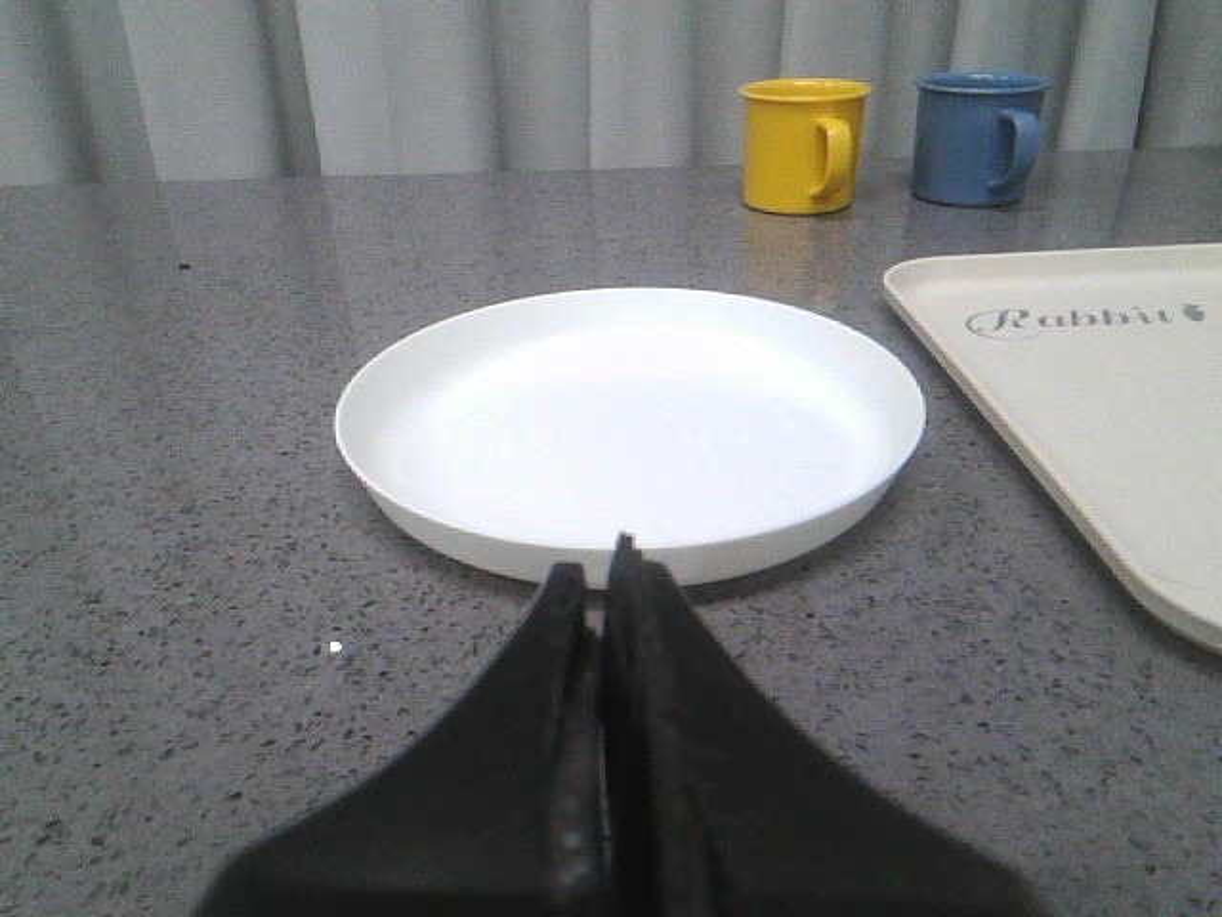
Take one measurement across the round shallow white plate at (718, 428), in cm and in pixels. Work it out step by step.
Real span ≈ 16.7 cm
Edge pixels: (337, 438), (917, 438)
Span in the image = 917 - 337 = 580 px
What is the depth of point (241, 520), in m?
0.28
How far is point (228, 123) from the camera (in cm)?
67.8
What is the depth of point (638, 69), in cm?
65.9
